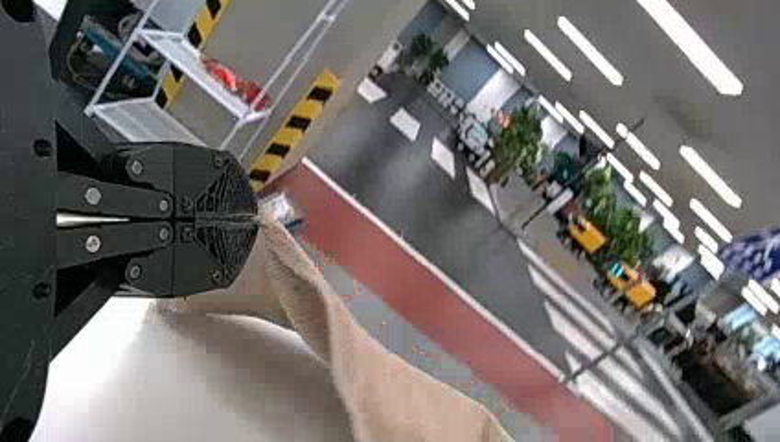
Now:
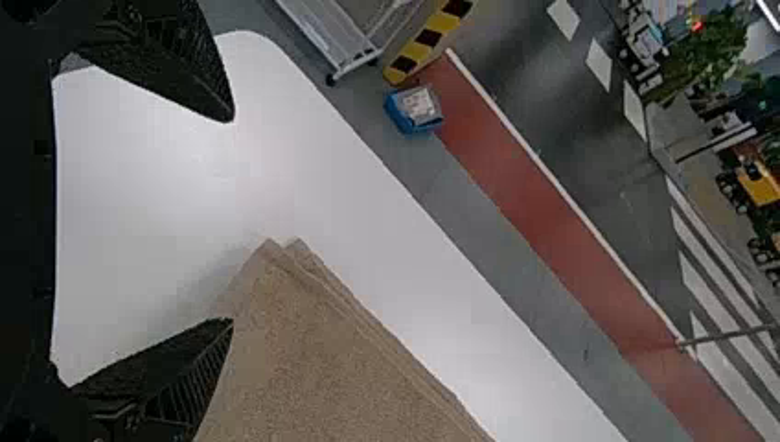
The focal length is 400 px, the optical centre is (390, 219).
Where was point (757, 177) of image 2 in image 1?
[583, 229]
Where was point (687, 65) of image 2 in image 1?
[508, 151]
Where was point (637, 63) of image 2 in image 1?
[472, 154]
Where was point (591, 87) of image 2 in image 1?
[441, 177]
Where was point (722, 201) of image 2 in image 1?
[564, 252]
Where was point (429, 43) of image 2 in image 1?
[279, 153]
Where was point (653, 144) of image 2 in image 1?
[501, 215]
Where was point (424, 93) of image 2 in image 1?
[280, 198]
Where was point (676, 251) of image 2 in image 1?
[540, 301]
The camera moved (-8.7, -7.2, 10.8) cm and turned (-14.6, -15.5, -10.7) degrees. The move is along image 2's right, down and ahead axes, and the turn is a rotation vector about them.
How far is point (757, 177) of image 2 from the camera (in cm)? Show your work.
In image 1: (583, 229)
Lens distortion: small
With the camera's turn undone = (583, 229) rotated by (14.6, 15.5, 10.7) degrees = (749, 173)
Shift in x = 749 - 757 = -8 px, too small to triangulate
Estimated depth ≈ 751.2 cm
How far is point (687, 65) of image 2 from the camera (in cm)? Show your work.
In image 1: (508, 151)
Lens distortion: small
With the camera's turn undone = (508, 151) rotated by (14.6, 15.5, 10.7) degrees = (680, 62)
Shift in x = 680 - 687 = -7 px, too small to triangulate
Estimated depth ≈ 741.2 cm
